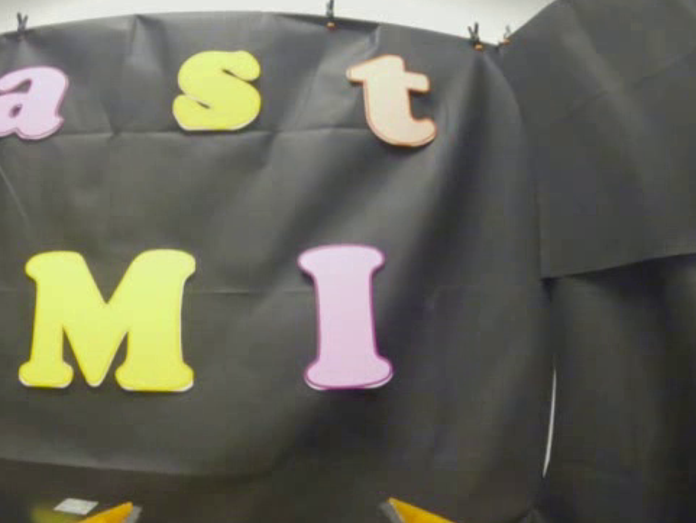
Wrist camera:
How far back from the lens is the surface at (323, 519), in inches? 29.6
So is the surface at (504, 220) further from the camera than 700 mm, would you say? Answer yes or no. Yes
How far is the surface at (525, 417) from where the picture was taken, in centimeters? 84.2
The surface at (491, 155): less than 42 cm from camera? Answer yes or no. No
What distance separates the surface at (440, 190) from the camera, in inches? 37.1
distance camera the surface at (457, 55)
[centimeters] 108.1
